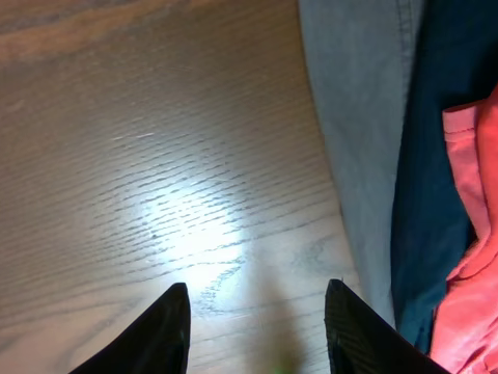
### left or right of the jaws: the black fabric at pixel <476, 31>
right

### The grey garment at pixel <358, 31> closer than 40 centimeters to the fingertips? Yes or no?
yes

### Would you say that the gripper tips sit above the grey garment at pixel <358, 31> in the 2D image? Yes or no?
no

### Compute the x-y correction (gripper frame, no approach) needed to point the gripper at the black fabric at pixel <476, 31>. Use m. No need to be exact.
0.12 meters to the right and 0.07 meters up

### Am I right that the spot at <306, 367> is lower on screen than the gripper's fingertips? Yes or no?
yes

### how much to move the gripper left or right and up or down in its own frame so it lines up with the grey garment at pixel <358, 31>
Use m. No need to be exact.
0.06 meters to the right and 0.07 meters up

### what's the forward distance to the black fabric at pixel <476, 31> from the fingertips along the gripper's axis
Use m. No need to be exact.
0.12 meters

